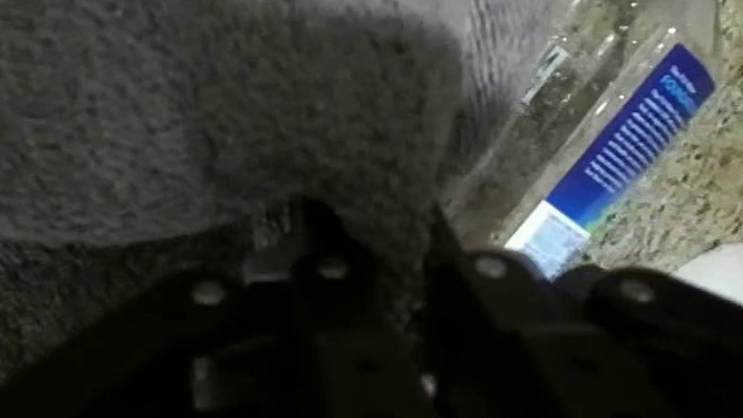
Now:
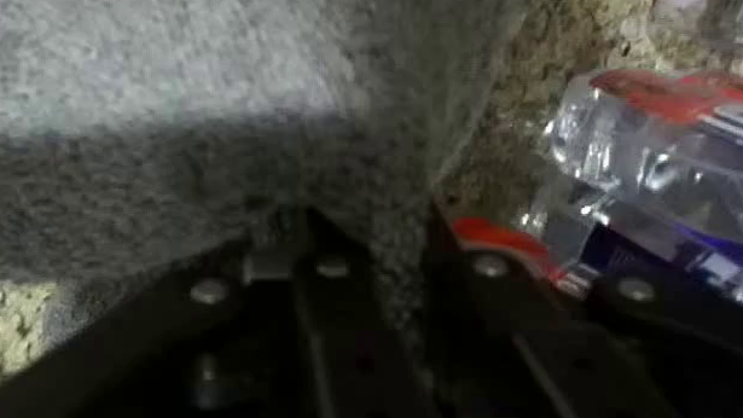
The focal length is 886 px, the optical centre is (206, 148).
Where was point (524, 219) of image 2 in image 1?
hidden
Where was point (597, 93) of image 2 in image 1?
hidden
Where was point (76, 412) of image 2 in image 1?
on the gripper
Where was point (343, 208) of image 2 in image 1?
moved
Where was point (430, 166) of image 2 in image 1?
moved
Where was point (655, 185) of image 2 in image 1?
out of view
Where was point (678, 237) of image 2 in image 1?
out of view
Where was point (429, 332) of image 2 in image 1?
on the gripper
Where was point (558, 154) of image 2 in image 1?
hidden
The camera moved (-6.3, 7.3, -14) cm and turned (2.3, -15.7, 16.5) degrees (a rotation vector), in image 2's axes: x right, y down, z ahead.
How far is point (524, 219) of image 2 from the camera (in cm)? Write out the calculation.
In image 1: hidden, so can't triangulate
Depth ≈ 50.8 cm
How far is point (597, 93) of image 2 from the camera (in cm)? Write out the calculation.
In image 1: hidden, so can't triangulate
Depth ≈ 46.2 cm
